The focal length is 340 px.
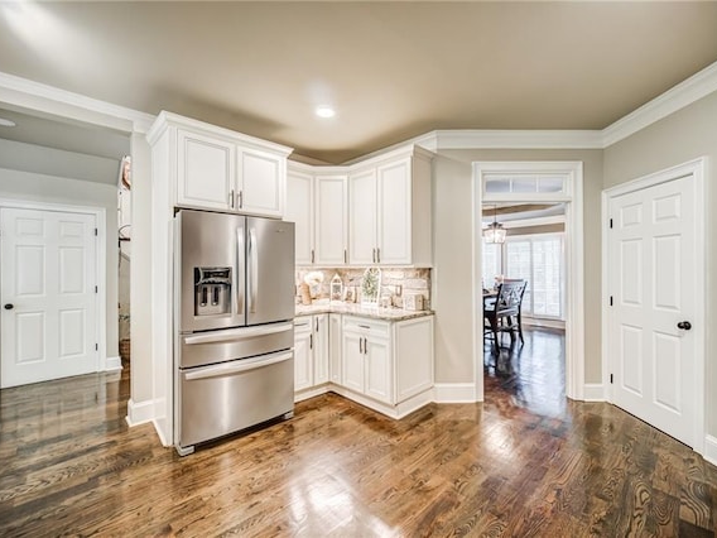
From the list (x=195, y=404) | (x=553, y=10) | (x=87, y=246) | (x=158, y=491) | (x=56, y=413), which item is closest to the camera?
(x=553, y=10)

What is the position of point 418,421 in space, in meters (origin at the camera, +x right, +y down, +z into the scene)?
(0.55, 1.38, 3.02)

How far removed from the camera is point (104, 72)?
7.93ft

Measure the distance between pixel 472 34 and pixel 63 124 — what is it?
3367 mm

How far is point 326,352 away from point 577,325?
262cm

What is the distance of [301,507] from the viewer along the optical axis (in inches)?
77.0

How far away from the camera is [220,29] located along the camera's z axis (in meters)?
1.96

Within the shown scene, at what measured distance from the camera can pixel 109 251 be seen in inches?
188

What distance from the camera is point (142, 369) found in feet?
10.3

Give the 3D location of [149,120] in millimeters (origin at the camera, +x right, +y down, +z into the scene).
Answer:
(-1859, -1326, 3076)

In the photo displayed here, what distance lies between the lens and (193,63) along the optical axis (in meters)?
2.28

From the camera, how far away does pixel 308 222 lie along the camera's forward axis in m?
3.88

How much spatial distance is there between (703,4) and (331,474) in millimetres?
3438

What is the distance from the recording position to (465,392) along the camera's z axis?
341 centimetres

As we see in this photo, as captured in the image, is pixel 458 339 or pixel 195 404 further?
pixel 458 339

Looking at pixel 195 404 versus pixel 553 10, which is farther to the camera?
pixel 195 404

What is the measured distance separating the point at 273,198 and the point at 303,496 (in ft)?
7.78

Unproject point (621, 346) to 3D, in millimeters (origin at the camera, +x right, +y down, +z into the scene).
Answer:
(2539, 747, 3142)

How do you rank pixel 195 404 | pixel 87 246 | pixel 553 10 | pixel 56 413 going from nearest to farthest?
pixel 553 10, pixel 195 404, pixel 56 413, pixel 87 246

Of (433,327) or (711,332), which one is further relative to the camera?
(433,327)

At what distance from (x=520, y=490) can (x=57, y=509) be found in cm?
273

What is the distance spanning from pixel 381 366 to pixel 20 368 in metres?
4.32

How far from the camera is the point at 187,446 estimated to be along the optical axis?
100 inches
